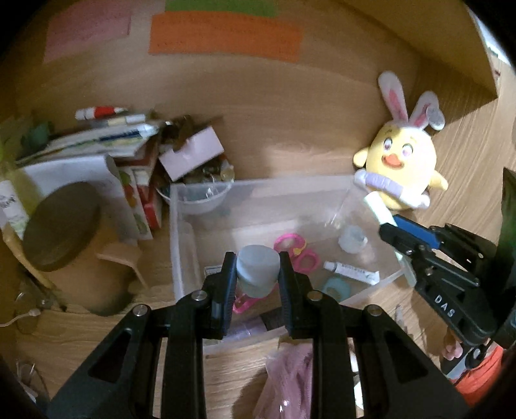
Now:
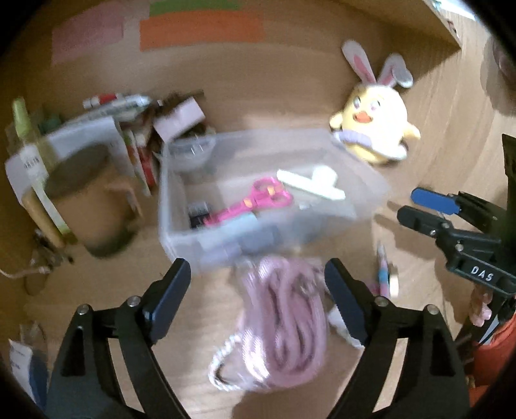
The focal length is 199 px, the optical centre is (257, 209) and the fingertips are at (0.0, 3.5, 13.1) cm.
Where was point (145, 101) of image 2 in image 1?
[150, 128]
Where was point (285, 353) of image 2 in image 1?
out of view
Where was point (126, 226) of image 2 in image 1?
[126, 287]
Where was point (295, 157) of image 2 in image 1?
[320, 206]
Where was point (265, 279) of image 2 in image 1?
[296, 368]
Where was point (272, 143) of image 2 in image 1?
[295, 188]
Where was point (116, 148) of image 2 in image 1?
[110, 189]
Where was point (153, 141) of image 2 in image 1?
[157, 175]
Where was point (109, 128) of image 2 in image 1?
[100, 167]
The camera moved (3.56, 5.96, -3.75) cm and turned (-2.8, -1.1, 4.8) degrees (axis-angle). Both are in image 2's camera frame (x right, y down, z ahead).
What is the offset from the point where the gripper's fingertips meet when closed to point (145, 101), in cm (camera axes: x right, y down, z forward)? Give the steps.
Match in image 1: (150, 128)
Lens distortion: too large to triangulate
Estimated depth ≈ 18.8 cm
Right of the camera ≈ -13.8 cm
Down from the camera ≈ -13.3 cm
Offset = (right, down, depth) - fingertips = (-13.8, -13.3, 18.8) - (0.0, 3.5, 13.1) = (-13.8, -16.8, 5.7) cm
Between the fingers? no
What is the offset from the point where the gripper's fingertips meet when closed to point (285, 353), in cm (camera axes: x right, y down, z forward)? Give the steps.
Match in image 1: out of view, so can't triangulate
Estimated depth ≈ 12.4 cm
Right of the camera ≈ 2.1 cm
Down from the camera ≈ 11.3 cm
Offset = (right, down, depth) - fingertips = (2.1, 11.3, 12.4) - (0.0, 3.5, 13.1) = (2.1, 7.8, -0.7) cm
Between the fingers? no
